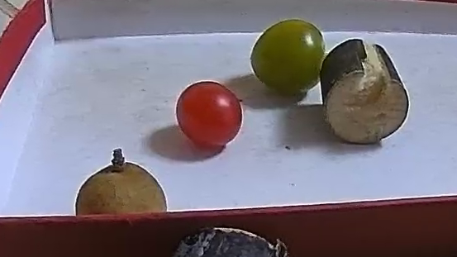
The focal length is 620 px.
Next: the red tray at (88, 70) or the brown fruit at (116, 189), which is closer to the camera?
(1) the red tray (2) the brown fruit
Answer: 2
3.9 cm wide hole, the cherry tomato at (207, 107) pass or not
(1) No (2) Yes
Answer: 2
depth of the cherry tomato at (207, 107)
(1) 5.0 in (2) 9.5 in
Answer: 2
